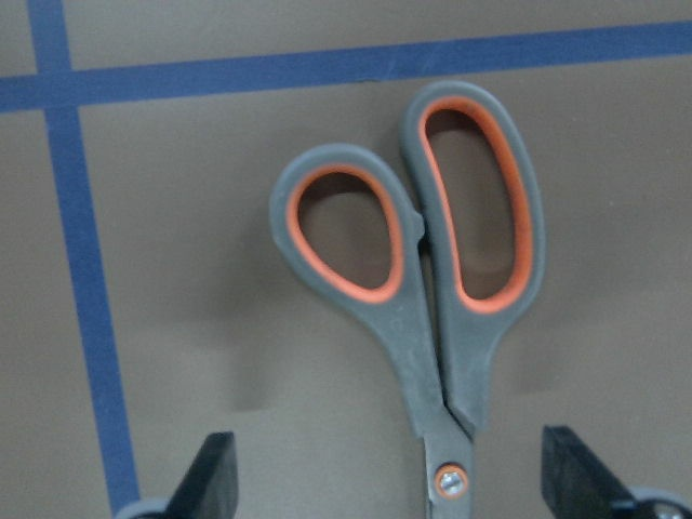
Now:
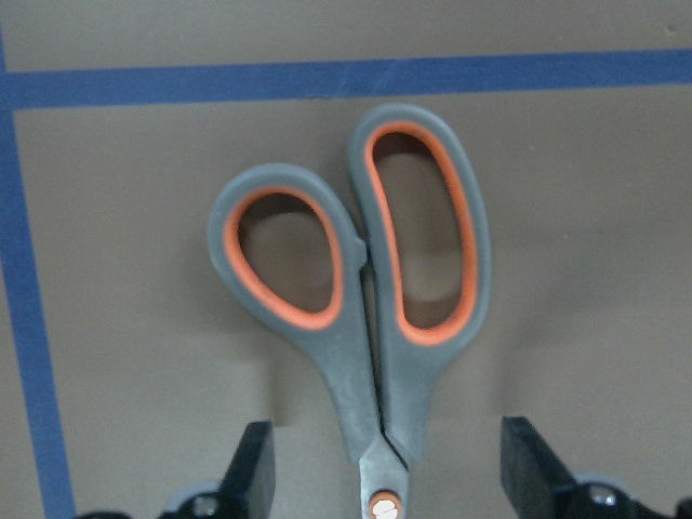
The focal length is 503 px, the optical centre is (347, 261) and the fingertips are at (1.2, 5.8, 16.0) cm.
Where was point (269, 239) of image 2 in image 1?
[326, 219]
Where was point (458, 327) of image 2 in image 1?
[516, 293]
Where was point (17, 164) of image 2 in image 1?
[83, 158]
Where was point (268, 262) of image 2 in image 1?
[327, 240]
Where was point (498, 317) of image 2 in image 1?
[552, 284]
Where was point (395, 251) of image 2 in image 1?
[451, 223]
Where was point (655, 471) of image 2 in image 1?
out of view
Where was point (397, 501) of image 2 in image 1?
[462, 473]
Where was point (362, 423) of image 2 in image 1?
[426, 394]
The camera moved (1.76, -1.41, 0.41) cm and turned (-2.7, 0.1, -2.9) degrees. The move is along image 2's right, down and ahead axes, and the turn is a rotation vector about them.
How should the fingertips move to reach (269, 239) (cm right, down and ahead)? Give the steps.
Same point in image 1: (326, 219)
Lens distortion: small
Without the rotation = (326, 219) rotated by (2.7, -0.1, 2.9) degrees = (328, 194)
Disparity in x = 328 - 269 = 59 px
Pixels from centre = 328 - 347 = -19 px
Depth = (focal length × move right - pixels from centre × move ahead) / disparity = (503 × 1.76 - (-19) × 0.41) / 59 = (885.28 - (-7.79)) / 59 = 893.07 / 59 = 15.1 cm
Right of the camera = (x - centre x) × depth / focal length = (269 - 347) × 15.1 / 503 = -2.3 cm
Down from the camera = (y - centre y) × depth / focal length = (239 - 261) × 15.1 / 503 = -0.7 cm
Offset = (right, down, depth) - fingertips = (-2.3, -0.7, 15.1) - (1.2, 5.8, 16.0) = (-3.5, -6.5, -0.9) cm
Between the fingers? no
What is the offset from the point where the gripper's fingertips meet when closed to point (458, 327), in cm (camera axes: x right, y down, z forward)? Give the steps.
Same point in image 1: (516, 293)
Lens distortion: small
Without the rotation = (516, 293) rotated by (2.7, -0.1, 2.9) degrees = (513, 278)
Disparity in x = 513 - 458 = 55 px
Pixels from centre = 513 - 347 = 166 px
Depth = (focal length × move right - pixels from centre × move ahead) / disparity = (503 × 1.76 - 166 × 0.41) / 55 = (885.28 - 68.06) / 55 = 817.22 / 55 = 14.9 cm
Right of the camera = (x - centre x) × depth / focal length = (458 - 347) × 14.9 / 503 = 3.3 cm
Down from the camera = (y - centre y) × depth / focal length = (327 - 261) × 14.9 / 503 = 2.0 cm
Offset = (right, down, depth) - fingertips = (3.3, 2.0, 14.9) - (1.2, 5.8, 16.0) = (2.1, -3.8, -1.1) cm
Between the fingers? no
